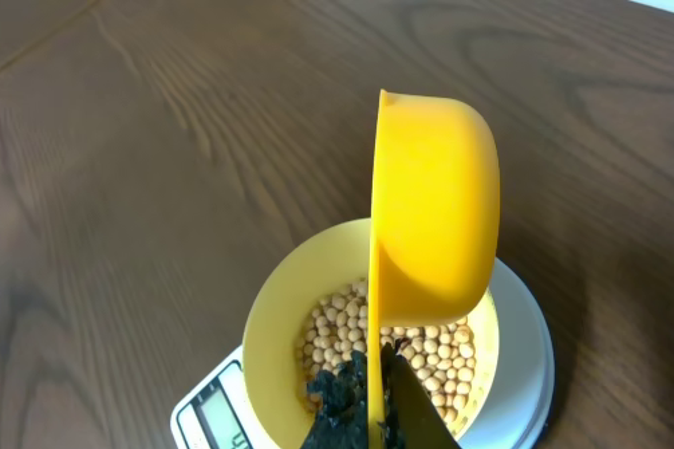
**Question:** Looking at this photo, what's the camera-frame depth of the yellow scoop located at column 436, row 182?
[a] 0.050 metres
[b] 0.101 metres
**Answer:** [b]

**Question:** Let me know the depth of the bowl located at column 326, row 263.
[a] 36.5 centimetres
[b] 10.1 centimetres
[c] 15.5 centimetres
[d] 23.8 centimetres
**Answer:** [d]

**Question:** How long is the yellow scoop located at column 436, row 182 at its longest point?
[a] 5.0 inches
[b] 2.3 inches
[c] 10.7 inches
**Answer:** [b]

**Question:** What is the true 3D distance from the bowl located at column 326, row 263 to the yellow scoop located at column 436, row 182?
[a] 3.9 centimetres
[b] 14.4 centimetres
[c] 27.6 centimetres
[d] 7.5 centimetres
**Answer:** [b]

